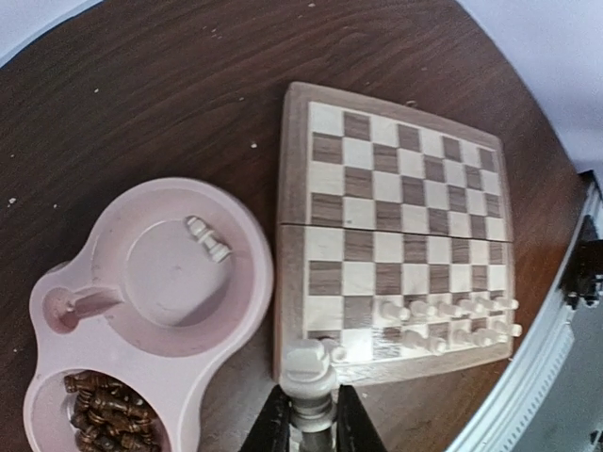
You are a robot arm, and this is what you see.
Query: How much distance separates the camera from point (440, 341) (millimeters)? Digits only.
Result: 293
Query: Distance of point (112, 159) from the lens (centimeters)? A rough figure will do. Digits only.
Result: 25
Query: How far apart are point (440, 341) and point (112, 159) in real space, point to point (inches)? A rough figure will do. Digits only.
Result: 14
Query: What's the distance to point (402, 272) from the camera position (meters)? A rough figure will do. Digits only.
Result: 0.29
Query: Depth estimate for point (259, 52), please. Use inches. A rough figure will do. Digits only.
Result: 12
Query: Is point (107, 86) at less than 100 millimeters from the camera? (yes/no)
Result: no
